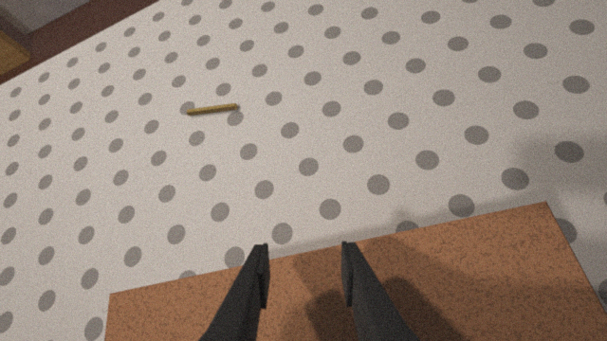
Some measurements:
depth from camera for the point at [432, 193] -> 7.6 inches.
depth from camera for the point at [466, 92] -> 8.5 inches.
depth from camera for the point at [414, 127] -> 8.4 inches.
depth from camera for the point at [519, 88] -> 8.2 inches.
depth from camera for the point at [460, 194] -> 7.4 inches.
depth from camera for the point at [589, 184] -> 6.9 inches.
